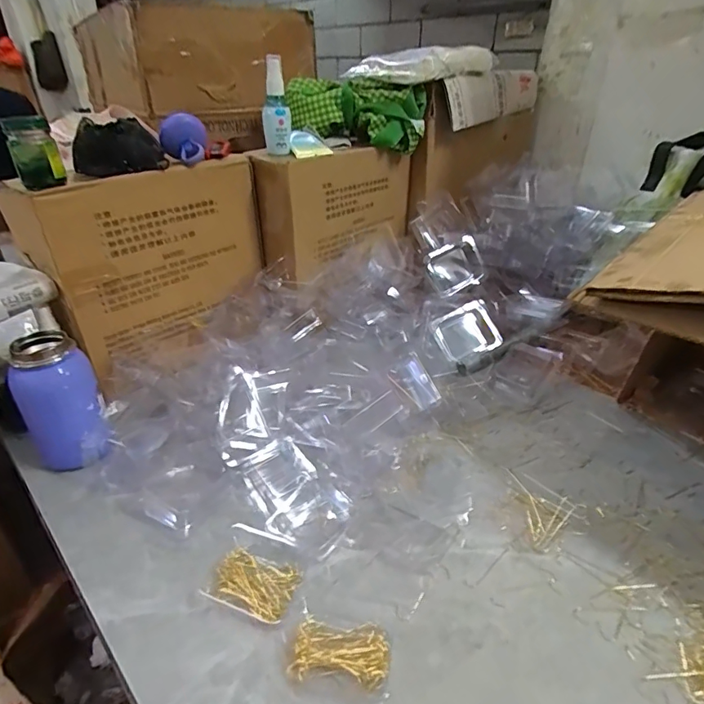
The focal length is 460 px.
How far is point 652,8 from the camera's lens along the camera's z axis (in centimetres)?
79.2

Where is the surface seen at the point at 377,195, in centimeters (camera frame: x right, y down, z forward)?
(4.4, -26.5, 78.4)

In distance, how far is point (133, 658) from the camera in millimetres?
345

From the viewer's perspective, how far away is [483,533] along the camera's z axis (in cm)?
43.8

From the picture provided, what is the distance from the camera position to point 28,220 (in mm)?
506

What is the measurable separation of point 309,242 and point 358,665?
1.784ft

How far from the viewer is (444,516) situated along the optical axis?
1.478 ft

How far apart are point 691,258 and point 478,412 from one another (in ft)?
0.899

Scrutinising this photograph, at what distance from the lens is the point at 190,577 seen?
1.314 ft

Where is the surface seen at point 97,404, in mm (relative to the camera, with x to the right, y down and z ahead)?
(-277, 57, 503)

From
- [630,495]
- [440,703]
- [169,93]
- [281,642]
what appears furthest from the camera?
[169,93]

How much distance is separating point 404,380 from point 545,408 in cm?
18.7

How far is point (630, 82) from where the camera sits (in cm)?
84.0

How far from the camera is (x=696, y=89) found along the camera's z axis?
76.7 cm

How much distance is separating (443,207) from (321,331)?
354 mm

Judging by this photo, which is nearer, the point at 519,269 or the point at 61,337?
the point at 61,337

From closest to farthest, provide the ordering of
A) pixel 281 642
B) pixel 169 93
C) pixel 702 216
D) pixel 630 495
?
pixel 281 642, pixel 630 495, pixel 702 216, pixel 169 93

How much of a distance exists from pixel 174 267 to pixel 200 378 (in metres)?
0.164

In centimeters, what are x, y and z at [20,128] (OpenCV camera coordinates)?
(-33.0, -22.2, 46.0)

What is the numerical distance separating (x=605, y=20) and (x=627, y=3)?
0.130 ft

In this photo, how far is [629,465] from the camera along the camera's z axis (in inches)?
20.34

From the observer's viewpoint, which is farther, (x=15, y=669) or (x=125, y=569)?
(x=15, y=669)

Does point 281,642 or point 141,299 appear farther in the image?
point 141,299
